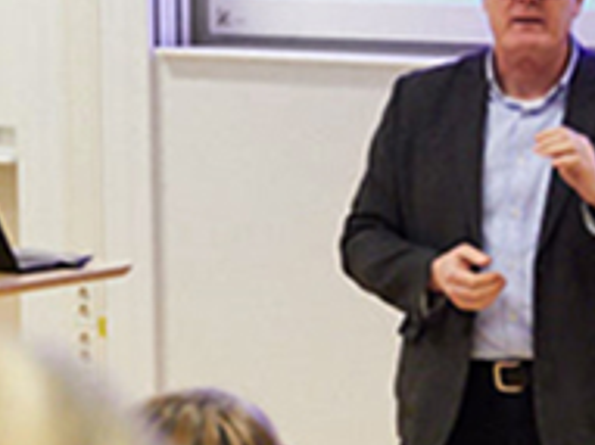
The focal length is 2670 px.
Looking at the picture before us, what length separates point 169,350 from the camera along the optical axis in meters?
6.01

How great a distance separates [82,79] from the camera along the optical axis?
608cm

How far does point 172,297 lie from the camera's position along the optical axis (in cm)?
598

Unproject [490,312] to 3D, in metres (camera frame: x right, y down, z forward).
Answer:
(0.29, 0.14, 4.07)

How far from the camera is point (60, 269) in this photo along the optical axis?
5.26 metres

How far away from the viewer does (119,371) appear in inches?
242

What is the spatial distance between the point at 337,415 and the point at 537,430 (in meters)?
1.74

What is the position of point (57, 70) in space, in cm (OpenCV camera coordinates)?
(-54, -34, 611)

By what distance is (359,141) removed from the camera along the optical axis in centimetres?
564

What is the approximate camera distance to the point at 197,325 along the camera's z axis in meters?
5.95

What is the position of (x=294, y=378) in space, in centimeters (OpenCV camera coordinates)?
(-1, 34, 582)

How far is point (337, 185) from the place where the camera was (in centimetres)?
569

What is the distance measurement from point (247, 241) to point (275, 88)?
0.35 metres

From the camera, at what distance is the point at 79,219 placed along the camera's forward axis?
614 centimetres

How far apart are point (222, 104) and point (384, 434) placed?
80 cm
